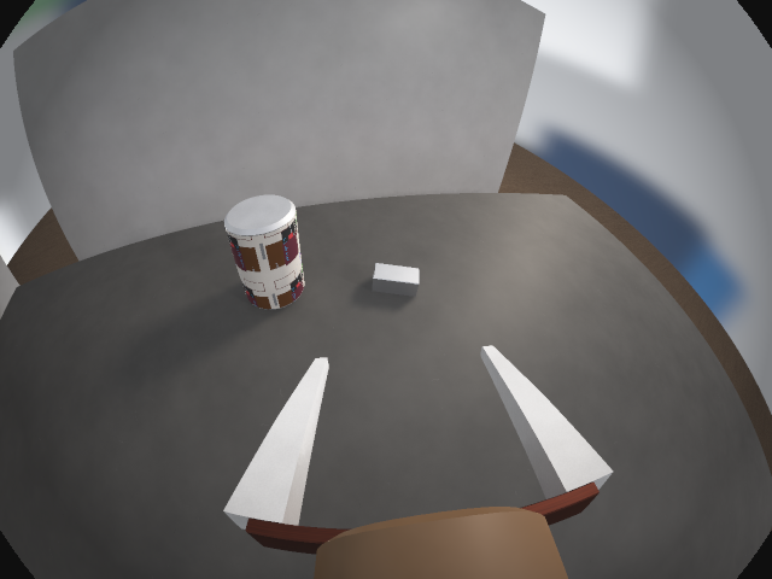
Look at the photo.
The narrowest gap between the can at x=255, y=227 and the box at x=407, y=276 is 3.2 in.
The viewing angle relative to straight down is 44 deg.
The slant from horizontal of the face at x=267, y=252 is 90 deg.
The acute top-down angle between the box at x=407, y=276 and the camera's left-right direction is 5 deg.
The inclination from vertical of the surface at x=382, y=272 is 89 deg.
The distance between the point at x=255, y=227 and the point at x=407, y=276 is 7.1 in.
